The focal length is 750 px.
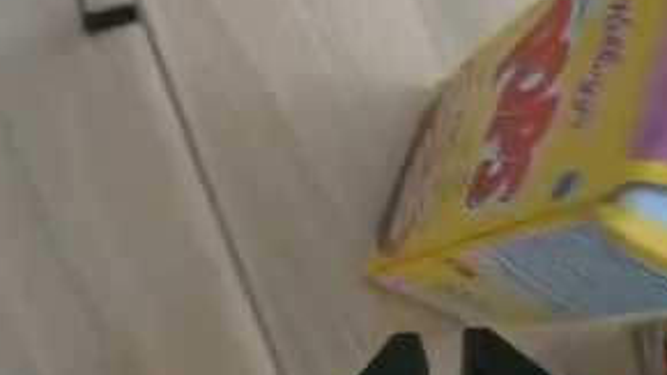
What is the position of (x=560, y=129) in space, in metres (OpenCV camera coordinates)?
(0.046, -0.011, 0.147)

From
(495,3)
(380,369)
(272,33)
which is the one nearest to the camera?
(380,369)

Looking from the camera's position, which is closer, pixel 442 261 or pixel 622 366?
pixel 442 261

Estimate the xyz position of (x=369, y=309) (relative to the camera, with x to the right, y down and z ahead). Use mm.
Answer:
(11, 38, 229)

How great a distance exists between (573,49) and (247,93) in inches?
4.20

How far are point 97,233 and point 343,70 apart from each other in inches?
6.65

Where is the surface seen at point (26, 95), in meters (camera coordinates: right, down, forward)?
(-0.142, -0.042, 0.359)

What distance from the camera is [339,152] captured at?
23.7 cm

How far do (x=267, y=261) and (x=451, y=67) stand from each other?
0.092 meters

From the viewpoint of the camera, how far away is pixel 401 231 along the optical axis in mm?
217

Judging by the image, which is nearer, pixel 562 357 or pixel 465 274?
pixel 465 274

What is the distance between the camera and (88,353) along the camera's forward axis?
34.1 cm

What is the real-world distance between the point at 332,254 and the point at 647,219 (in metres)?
0.122

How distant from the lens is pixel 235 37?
9.26 inches

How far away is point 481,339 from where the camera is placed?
0.097 meters

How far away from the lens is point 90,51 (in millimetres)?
372

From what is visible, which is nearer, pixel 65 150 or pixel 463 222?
pixel 463 222

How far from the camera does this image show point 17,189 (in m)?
0.349

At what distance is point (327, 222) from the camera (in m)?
0.231

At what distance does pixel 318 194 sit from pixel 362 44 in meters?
0.053

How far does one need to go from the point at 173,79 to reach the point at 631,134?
0.472ft

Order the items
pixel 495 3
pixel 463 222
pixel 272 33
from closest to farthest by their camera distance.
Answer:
pixel 463 222
pixel 272 33
pixel 495 3

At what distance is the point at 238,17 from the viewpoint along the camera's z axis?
0.237 m
